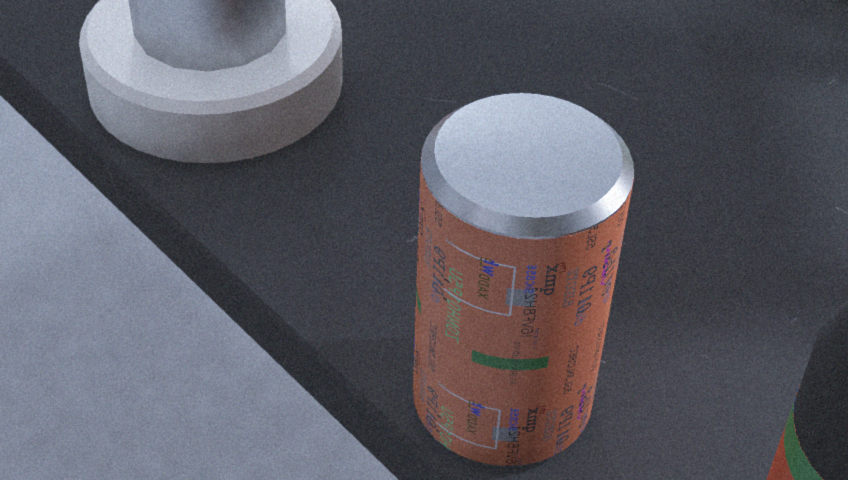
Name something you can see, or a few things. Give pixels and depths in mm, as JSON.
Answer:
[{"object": "can", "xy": [515, 274], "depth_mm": 406}]

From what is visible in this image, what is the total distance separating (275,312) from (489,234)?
156 millimetres

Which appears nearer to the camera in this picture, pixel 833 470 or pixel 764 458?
pixel 833 470

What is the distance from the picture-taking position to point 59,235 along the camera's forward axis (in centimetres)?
150.2

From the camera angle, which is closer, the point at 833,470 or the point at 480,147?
the point at 833,470

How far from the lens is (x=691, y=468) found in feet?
1.581

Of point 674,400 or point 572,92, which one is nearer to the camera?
point 674,400

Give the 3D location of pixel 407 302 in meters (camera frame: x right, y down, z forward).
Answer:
(-0.007, 0.025, 0.535)

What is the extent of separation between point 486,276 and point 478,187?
1.09 inches

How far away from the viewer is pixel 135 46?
591mm

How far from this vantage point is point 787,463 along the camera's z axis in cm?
35.7

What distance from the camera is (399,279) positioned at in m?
0.544

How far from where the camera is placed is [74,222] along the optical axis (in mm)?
1517

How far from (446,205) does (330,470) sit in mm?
919

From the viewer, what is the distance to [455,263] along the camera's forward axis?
414 millimetres

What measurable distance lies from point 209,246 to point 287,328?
0.182ft

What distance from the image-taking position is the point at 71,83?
0.627 m

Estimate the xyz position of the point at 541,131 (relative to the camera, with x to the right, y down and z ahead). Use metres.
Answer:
(0.037, -0.034, 0.423)
